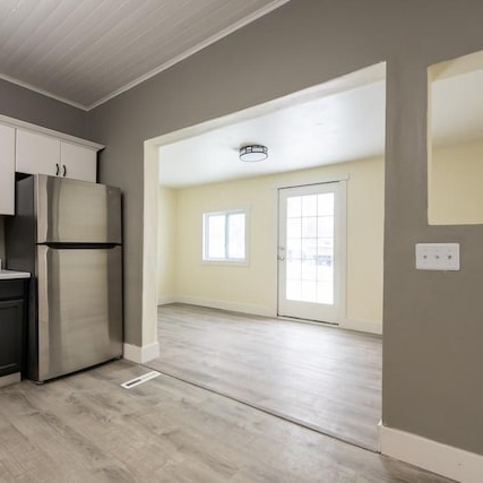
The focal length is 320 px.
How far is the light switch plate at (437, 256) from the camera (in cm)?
156.3
